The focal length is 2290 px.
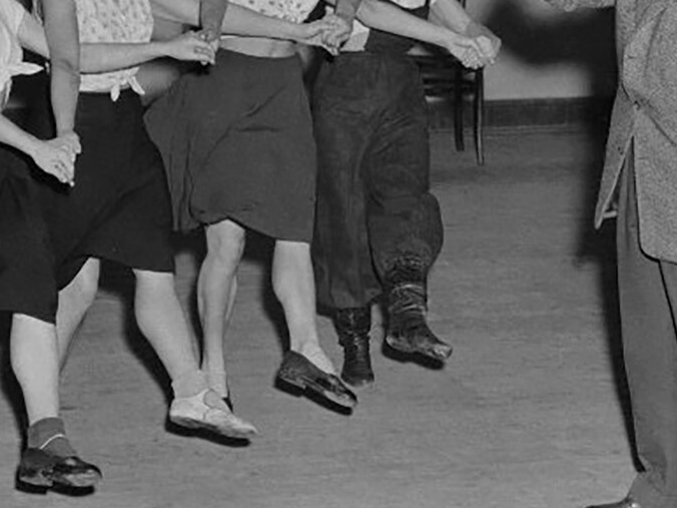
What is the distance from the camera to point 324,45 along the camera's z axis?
6.09m

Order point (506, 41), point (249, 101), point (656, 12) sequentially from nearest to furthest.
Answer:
point (656, 12)
point (249, 101)
point (506, 41)

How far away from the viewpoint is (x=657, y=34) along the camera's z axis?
505cm

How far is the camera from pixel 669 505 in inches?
216

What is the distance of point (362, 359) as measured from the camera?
6677 mm

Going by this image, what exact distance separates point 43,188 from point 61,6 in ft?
1.48

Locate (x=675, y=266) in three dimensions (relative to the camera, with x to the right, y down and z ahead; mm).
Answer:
(751, 27, 5138)

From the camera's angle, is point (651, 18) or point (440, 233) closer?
point (651, 18)

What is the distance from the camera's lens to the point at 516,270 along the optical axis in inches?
320

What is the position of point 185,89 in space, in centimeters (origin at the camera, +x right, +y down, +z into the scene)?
(-42, -45, 626)

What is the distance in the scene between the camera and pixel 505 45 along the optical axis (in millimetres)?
10860

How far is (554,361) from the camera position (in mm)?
6992

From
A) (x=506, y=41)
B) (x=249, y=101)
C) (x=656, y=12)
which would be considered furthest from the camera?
(x=506, y=41)

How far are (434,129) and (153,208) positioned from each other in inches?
200

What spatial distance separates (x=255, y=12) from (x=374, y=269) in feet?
3.03

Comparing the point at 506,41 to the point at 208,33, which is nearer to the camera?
the point at 208,33

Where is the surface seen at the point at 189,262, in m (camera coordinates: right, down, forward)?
(-0.53, 0.03, 8.12)

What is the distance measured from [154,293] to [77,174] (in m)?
0.37

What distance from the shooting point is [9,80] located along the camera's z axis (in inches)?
221

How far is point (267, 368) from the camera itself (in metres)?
6.87

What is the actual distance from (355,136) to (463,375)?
0.83 metres

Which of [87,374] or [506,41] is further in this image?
[506,41]

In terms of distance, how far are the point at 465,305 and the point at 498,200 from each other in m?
1.65
